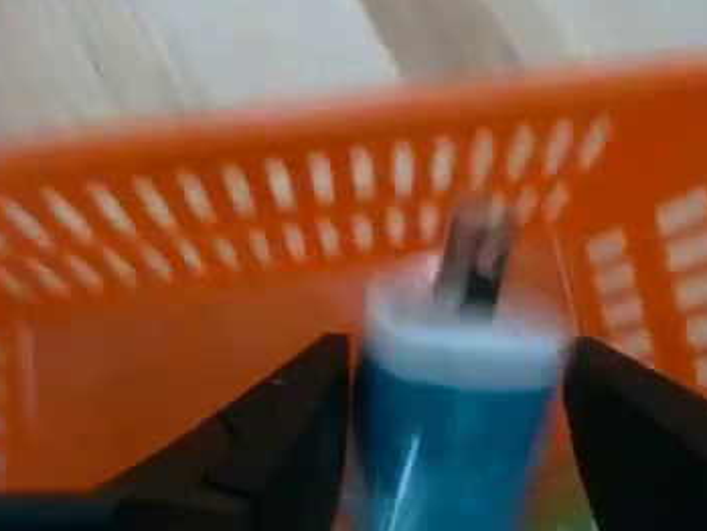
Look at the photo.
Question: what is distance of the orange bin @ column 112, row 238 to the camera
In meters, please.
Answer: 0.119m

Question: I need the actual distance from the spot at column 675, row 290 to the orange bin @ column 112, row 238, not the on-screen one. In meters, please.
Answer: 0.100m

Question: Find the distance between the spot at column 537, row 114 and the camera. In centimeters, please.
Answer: 10.1cm

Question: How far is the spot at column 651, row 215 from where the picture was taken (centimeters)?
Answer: 11.5cm

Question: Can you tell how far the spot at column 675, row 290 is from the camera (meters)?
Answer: 0.112m

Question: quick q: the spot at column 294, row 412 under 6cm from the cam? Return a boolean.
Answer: false

